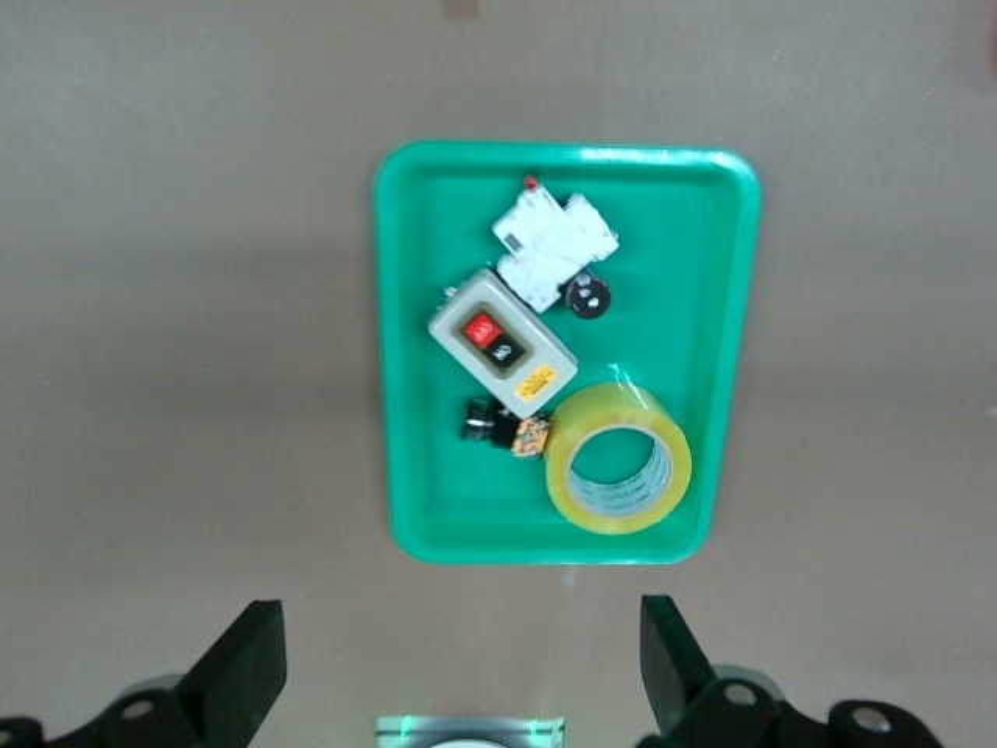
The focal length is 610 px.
Prompt: distance left right from fingers to the tape @ 620,507? Answer in a sentence.
Response: The side offset from the fingertips to the tape @ 620,507 works out to 104 millimetres to the right.

Prompt: Do you know how far the fingertips are from the green tray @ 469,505? Answer in a sentence.
Response: From the end effector fingertips to the green tray it is 359 millimetres.

Prompt: Distance from the jaw tips to the tape @ 620,507 along the approach axis? Answer in a sentence.
Response: The tape @ 620,507 lies ahead of the gripper tips, along the gripper axis, by 316 millimetres.

